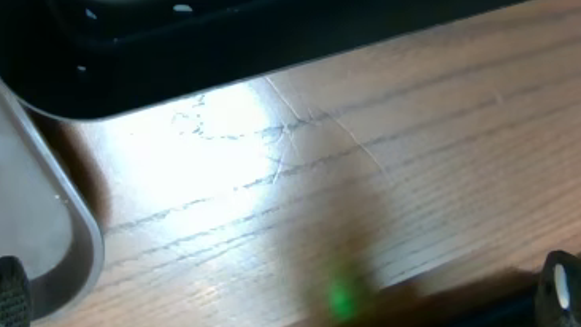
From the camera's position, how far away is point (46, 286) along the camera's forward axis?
23.7 cm

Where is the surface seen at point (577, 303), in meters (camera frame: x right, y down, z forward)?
(0.043, 0.021, 0.082)

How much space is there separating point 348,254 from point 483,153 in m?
0.083

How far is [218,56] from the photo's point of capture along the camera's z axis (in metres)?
0.168

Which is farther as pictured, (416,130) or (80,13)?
(416,130)

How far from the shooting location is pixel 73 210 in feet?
0.697

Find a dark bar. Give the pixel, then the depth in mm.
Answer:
[500, 324], 298 mm

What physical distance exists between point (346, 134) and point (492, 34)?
0.241 feet

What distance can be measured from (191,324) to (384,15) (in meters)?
0.191

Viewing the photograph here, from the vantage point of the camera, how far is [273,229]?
0.250 metres

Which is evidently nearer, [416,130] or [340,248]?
[416,130]

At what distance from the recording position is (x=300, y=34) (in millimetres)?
168

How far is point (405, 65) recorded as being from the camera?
0.213m

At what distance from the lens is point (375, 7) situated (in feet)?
0.563

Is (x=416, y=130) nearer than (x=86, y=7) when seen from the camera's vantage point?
No

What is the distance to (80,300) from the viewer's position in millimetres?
231

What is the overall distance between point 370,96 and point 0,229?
6.66 inches

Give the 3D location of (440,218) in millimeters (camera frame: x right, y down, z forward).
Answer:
(75, 27, 266)
